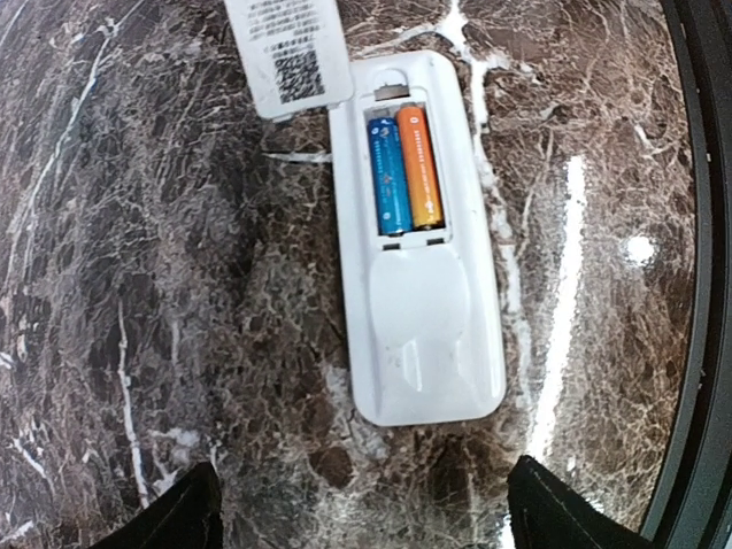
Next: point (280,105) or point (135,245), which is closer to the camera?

Point (280,105)

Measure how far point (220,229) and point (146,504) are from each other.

About 5.3 inches

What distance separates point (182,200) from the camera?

About 6.3 inches

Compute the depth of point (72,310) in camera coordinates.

About 6.5 inches

